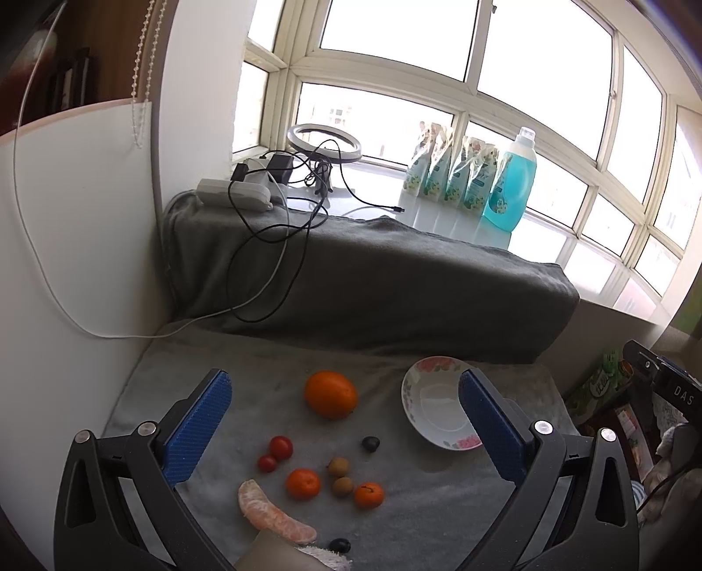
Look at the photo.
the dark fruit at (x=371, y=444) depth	32.8 centimeters.
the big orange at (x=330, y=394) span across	8.0 centimeters.
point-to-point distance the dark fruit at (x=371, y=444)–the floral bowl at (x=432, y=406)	12.9 centimeters.
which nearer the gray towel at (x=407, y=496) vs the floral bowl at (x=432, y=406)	The gray towel.
